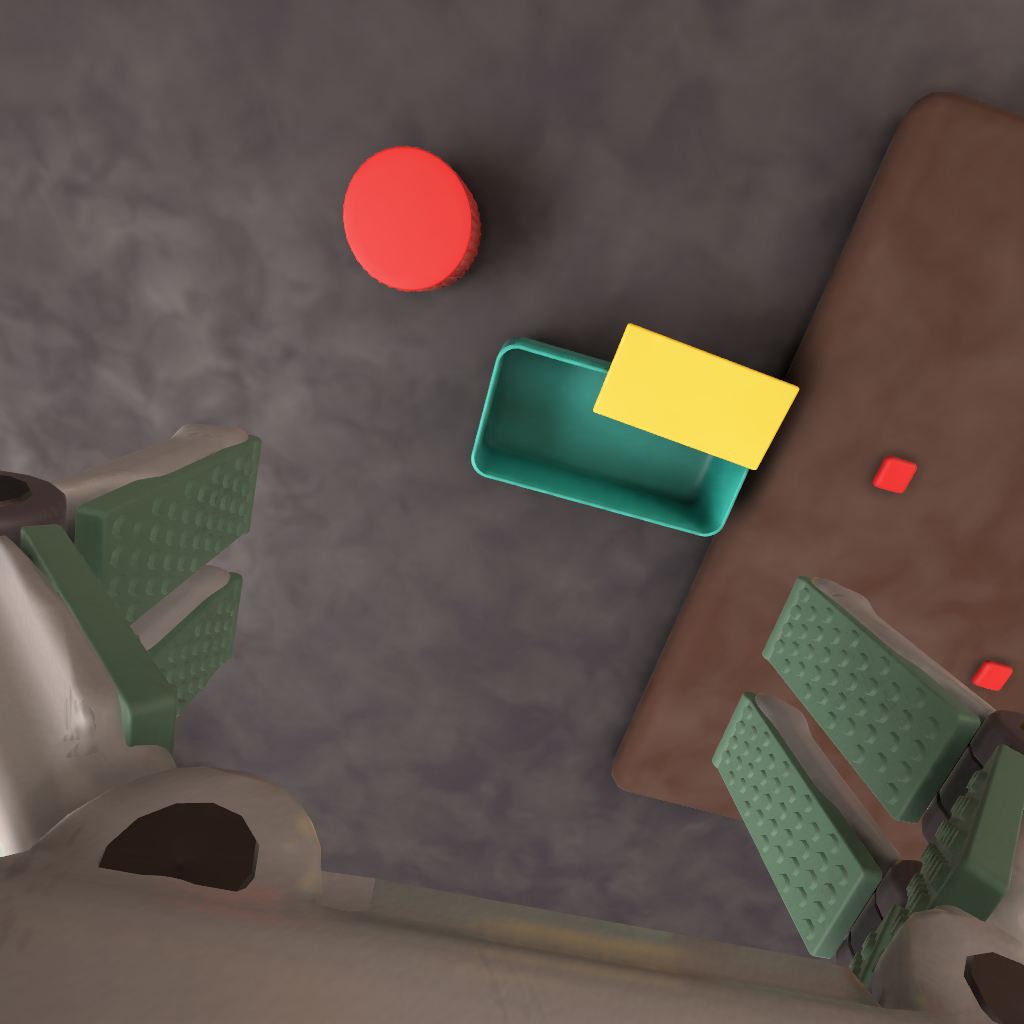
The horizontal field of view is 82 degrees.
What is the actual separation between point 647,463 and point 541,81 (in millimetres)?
204

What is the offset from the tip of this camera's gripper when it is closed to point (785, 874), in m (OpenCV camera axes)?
(0.050, 0.044, -0.020)

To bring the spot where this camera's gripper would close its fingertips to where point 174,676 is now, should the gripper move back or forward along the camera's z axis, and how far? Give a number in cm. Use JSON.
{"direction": "back", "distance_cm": 2.7}

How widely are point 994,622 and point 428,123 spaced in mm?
426

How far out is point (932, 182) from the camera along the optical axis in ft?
0.89

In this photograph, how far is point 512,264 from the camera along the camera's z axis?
1.045 ft

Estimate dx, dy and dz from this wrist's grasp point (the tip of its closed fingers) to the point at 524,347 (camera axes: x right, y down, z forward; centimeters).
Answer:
(0.6, -10.2, 15.8)

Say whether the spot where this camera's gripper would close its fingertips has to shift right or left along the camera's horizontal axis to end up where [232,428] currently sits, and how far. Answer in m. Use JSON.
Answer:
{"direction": "left", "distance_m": 0.052}

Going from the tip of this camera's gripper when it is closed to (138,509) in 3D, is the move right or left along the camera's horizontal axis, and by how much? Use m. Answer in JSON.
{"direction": "left", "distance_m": 0.049}

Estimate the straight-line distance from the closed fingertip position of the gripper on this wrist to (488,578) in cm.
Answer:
26.3

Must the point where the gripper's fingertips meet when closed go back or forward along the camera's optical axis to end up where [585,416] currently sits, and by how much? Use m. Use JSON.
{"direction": "forward", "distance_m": 0.218}

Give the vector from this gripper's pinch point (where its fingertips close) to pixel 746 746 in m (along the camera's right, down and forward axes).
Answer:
(0.051, 0.029, 0.000)

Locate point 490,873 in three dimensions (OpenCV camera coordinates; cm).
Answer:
(-1.8, 30.0, 48.9)

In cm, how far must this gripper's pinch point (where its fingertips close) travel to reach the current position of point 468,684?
31.2

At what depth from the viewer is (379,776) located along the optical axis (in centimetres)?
45.6

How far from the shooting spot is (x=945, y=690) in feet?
0.29

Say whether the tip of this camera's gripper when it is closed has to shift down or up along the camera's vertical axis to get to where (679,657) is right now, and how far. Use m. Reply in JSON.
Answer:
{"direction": "down", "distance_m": 0.071}

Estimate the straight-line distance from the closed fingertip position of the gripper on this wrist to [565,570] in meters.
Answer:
0.26

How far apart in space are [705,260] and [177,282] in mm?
291

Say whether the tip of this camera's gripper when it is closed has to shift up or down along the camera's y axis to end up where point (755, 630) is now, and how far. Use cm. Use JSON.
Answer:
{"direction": "down", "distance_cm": 5.1}
